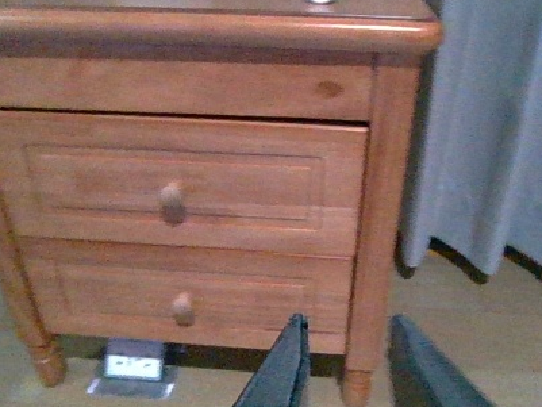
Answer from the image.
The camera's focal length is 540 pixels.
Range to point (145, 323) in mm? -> 668 mm.
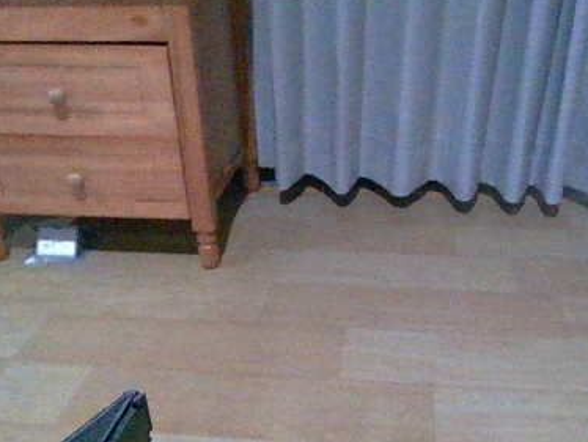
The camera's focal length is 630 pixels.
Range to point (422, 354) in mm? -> 958 mm.
